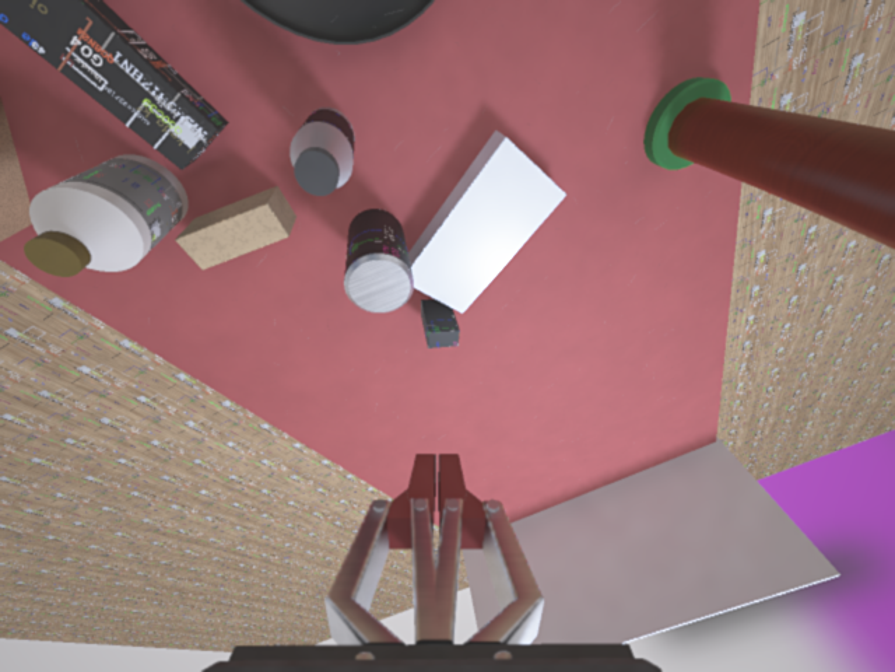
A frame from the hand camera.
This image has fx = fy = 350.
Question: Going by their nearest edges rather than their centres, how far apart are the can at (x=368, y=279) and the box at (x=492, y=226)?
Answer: 13 mm

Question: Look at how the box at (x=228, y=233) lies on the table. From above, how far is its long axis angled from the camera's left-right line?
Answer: 17°

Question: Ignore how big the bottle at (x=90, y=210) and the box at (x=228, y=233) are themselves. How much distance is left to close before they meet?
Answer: 8 mm

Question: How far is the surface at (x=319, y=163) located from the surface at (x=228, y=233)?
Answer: 160 mm

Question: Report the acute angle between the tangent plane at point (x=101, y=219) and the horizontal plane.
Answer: 52°

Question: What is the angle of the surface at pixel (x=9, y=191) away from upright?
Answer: 0°

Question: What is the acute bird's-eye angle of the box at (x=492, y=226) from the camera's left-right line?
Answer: 52°

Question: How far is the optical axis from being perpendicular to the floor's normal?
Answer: 49°

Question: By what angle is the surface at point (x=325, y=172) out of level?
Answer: 0°

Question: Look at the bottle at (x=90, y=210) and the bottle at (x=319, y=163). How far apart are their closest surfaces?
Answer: 136 mm

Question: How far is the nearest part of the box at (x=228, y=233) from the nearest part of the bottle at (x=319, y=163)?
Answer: 55 mm

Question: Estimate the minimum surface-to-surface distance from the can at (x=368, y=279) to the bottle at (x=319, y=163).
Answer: 55 mm

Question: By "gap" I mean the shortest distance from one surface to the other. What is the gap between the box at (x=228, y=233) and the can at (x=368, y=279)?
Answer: 57 mm

